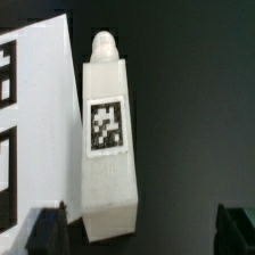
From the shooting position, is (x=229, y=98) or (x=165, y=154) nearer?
(x=165, y=154)

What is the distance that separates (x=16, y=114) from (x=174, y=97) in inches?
5.29

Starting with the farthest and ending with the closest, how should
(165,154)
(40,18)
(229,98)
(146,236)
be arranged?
(40,18), (229,98), (165,154), (146,236)

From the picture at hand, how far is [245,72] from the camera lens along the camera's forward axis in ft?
0.574

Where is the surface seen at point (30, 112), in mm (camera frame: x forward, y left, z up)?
(150, 82, 6)

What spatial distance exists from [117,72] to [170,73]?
65 mm

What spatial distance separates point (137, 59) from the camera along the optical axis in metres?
0.175

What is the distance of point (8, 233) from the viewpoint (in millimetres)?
117

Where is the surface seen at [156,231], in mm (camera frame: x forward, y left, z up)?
(121, -18, -40)

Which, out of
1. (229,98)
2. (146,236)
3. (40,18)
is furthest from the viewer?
(40,18)

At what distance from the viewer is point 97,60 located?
0.449 ft

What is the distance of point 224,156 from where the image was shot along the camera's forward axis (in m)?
0.143

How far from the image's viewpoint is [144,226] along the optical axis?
12.2 cm

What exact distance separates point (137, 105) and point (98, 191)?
0.071 meters

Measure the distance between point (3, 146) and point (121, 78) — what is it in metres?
0.095

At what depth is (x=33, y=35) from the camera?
0.594 feet

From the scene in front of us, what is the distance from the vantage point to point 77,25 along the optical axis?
7.45 inches

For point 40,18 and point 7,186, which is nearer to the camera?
point 7,186

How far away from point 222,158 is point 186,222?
4.5cm

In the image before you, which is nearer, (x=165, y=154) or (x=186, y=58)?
(x=165, y=154)

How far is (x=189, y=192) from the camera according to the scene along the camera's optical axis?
0.131 metres

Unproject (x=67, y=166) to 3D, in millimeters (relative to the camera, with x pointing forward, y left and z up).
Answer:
(135, 46, -17)

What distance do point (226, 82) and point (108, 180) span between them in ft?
0.427
